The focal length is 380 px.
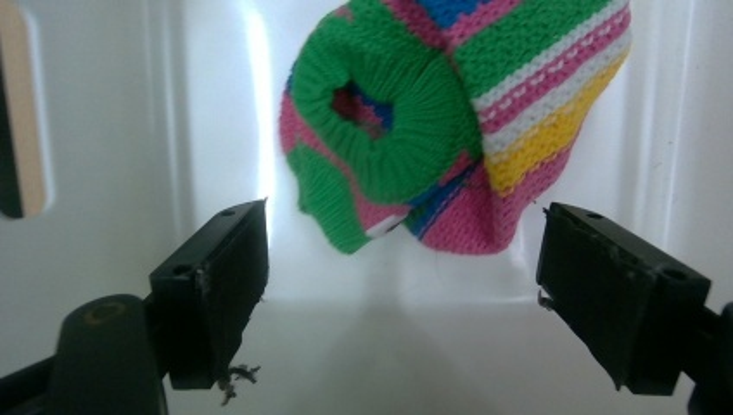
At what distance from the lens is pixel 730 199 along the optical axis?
172 mm

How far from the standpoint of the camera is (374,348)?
7.44 inches

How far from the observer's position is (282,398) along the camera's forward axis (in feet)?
0.64

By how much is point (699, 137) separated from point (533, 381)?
0.14 m

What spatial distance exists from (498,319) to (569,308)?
0.336 feet

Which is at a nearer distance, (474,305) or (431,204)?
(431,204)

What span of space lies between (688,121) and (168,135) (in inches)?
9.36

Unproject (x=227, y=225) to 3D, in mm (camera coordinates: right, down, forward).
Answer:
(-31, 4, 85)

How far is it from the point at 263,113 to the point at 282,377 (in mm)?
133

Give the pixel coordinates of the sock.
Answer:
(450, 121)

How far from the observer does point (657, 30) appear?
0.16 m

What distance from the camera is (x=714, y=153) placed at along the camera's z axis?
0.555 feet

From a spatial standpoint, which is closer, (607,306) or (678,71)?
(607,306)

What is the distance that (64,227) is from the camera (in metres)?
0.14

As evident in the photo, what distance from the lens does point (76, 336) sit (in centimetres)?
5.8

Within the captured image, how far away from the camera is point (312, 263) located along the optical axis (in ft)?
0.60

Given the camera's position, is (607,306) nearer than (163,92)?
Yes

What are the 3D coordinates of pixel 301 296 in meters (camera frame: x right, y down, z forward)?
(-0.031, 0.043, 0.185)
